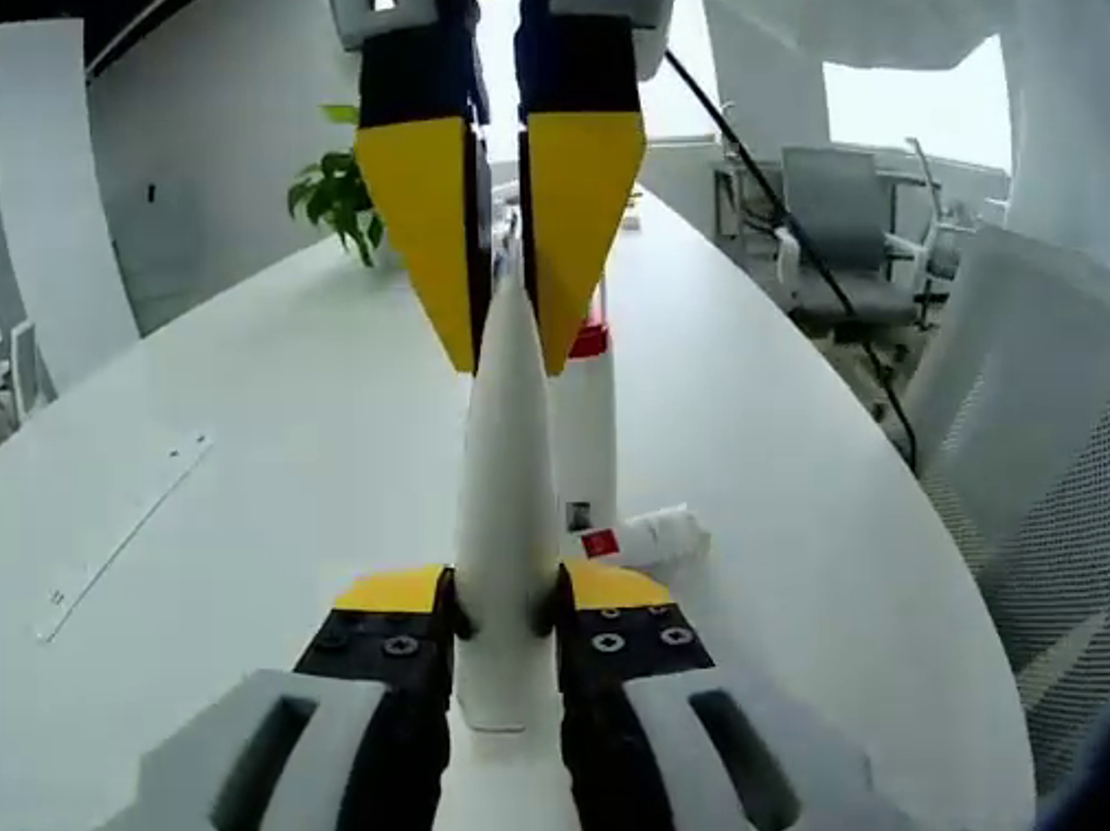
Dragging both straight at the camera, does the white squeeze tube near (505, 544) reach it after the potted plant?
no
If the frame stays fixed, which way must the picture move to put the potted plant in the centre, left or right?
right
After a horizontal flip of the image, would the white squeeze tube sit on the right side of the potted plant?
no
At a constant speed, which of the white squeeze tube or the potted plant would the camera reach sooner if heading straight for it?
the white squeeze tube
